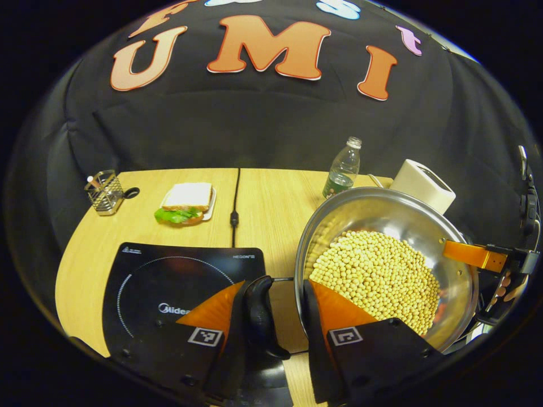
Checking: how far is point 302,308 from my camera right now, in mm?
The depth is 95 millimetres.
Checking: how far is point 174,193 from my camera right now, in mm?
The depth is 391 millimetres.
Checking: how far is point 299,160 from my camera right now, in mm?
The depth is 647 millimetres.
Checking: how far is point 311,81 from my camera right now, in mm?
The depth is 432 millimetres.
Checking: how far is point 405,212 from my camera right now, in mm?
The depth is 188 millimetres.
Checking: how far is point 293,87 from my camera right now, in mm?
The depth is 449 millimetres.
